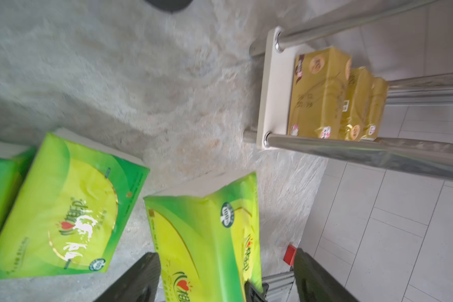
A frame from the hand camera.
Prompt: Which way should the endmost green pack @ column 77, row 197 slide to get closer to the centre of the photo, left or right?
[1] left [2] right
Response: 2

Prompt: Were the endmost green pack moved across to the gripper's other side, would it appear right of the gripper in the image?
[1] yes [2] no
Response: 1

Prompt: Suppose the image is mirrored across its horizontal midline. Is the separate gold box @ column 322, row 67 then right or left of centre?
[1] left [2] right
Response: 2

